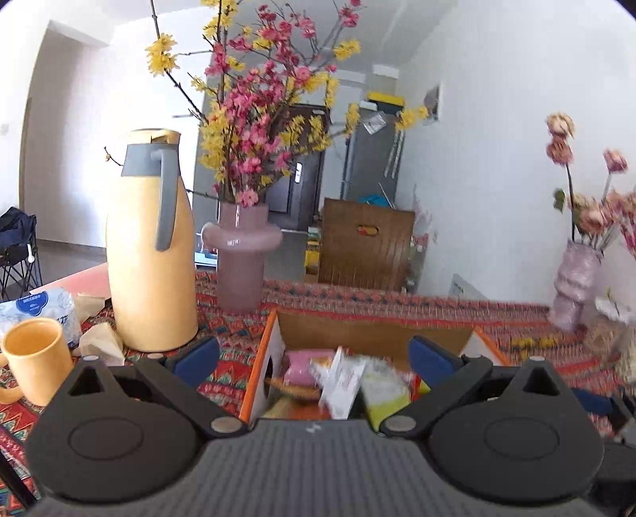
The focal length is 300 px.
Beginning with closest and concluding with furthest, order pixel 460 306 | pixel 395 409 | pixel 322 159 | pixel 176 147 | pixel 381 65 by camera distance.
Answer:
pixel 395 409 → pixel 176 147 → pixel 460 306 → pixel 381 65 → pixel 322 159

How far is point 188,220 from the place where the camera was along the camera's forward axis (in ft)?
1.252

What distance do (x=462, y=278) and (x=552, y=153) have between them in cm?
110.8

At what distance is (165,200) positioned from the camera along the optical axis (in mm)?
299

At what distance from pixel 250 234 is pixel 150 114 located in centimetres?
277.2

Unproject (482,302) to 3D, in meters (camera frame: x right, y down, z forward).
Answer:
(0.467, 0.105, 0.730)

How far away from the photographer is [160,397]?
0.068 meters

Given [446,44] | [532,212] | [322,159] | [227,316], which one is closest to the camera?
[227,316]

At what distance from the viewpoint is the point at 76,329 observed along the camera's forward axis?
0.324 metres

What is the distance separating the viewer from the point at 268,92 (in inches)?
14.21

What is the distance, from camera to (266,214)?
51.6cm

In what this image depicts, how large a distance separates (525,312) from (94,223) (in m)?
3.703

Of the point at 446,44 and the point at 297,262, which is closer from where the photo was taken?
the point at 446,44

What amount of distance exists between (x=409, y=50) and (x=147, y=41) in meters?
2.801

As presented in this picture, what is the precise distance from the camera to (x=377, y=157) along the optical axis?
2939 millimetres

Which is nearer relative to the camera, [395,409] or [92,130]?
[395,409]

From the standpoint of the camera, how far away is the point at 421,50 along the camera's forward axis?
7.279 feet

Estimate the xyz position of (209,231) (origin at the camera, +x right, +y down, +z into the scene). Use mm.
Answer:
(-181, -58, 488)

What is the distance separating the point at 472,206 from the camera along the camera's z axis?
1.456 metres

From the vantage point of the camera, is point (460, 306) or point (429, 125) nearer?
point (460, 306)

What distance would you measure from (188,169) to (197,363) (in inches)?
111.34

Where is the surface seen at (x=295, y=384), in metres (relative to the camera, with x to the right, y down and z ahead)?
(-0.021, 0.133, 0.312)

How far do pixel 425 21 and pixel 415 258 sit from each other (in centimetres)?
212.6
